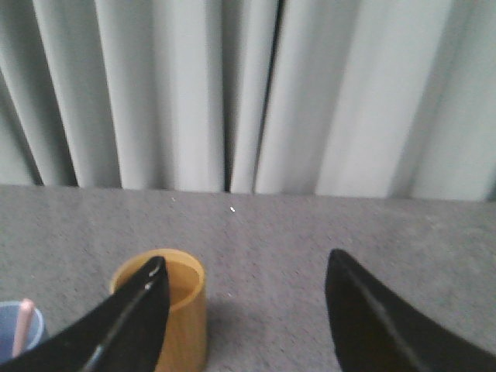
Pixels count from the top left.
The left-right offset of the thin pale pink chopstick seen at (26, 309) with respect to the end effector is 17 centimetres to the left.
To line up on the thin pale pink chopstick seen at (26, 309), the camera view shows the gripper should go down.
